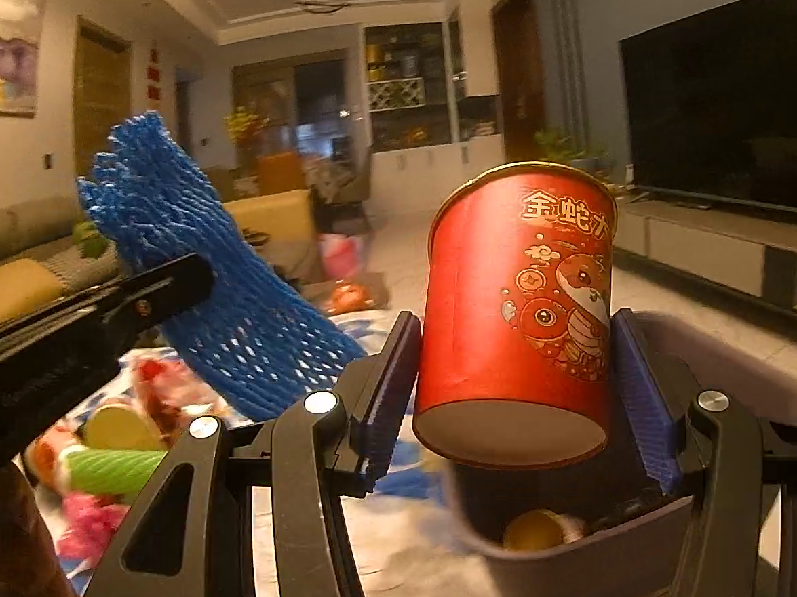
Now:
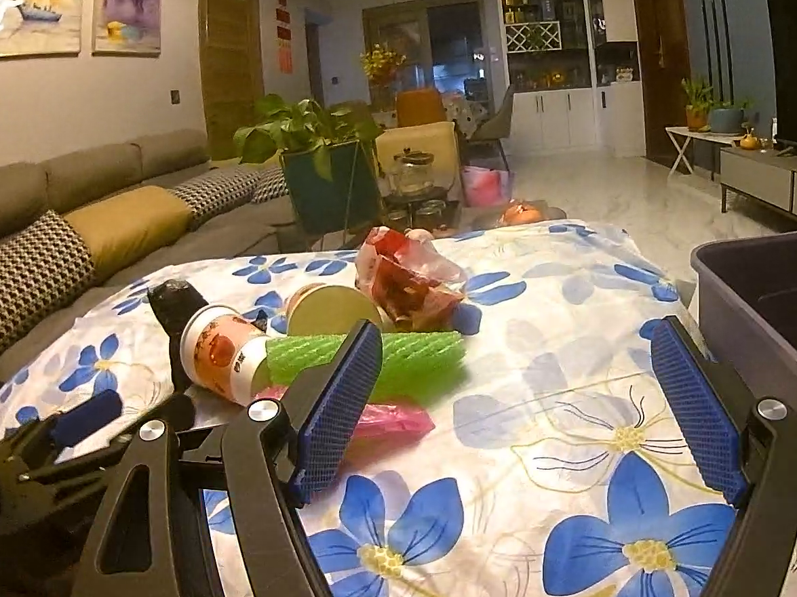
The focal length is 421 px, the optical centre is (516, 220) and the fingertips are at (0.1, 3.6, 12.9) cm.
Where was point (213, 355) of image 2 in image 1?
[43, 458]
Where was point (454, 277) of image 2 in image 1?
[200, 400]
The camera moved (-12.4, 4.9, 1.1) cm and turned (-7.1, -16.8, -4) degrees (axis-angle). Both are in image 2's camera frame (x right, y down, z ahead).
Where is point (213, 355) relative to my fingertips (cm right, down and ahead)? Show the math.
Same point in image 1: (43, 458)
Lens distortion: too large to triangulate
Depth by eye ≈ 22.3 cm
Right of the camera ≈ -20.9 cm
Down from the camera ≈ 9.3 cm
Offset = (right, down, depth) - fingertips = (-20.9, 9.3, 22.3) - (0.1, 3.6, 12.9) = (-21.0, 5.7, 9.4) cm
Would closing now pinch that exact spot? no
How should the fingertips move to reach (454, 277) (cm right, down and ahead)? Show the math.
Same point in image 1: (200, 400)
Lens distortion: too large to triangulate
Depth by eye ≈ 30.0 cm
Right of the camera = (x - centre x) · depth / focal length = (454 - 516) · 30.0 / 421 = -4.4 cm
Down from the camera = (y - centre y) · depth / focal length = (277 - 220) · 30.0 / 421 = 4.1 cm
Offset = (right, down, depth) - fingertips = (-4.4, 4.1, 30.0) - (0.1, 3.6, 12.9) = (-4.5, 0.5, 17.1) cm
Would closing now pinch that exact spot? no
